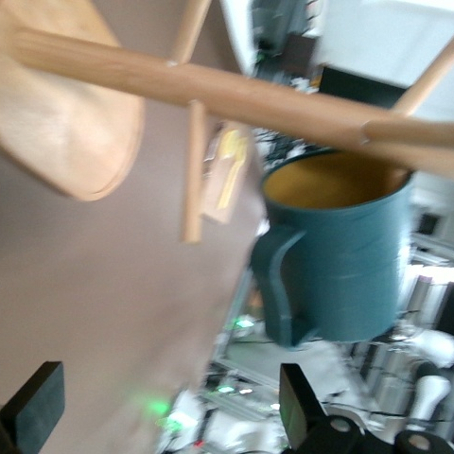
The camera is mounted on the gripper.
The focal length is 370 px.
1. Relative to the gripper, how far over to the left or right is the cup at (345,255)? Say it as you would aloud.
Right by nine centimetres.
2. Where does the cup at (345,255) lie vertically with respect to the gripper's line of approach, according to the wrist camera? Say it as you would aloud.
Up by five centimetres.
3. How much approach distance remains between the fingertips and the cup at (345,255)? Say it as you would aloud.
Three centimetres.
